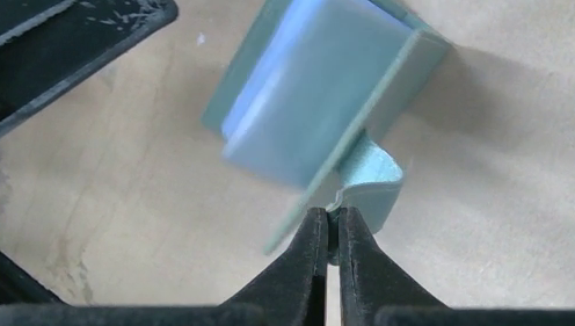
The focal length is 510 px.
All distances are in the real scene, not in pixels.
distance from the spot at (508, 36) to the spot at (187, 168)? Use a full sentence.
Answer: The spot at (187, 168) lies at a distance from the spot at (508, 36) of about 202 millimeters.
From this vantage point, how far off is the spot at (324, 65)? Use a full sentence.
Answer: The spot at (324, 65) is at a depth of 213 millimeters.
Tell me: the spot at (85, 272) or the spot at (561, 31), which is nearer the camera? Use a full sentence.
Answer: Of the spot at (85, 272) and the spot at (561, 31), the one in front from the camera's view is the spot at (561, 31).
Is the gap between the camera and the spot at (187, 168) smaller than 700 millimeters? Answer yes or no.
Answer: Yes
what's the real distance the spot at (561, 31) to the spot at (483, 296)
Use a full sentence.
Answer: The real-world distance between the spot at (561, 31) and the spot at (483, 296) is approximately 124 millimeters.
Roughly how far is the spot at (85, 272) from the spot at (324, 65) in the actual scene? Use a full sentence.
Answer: Measured in 3D, the distance from the spot at (85, 272) to the spot at (324, 65) is 268 millimeters.
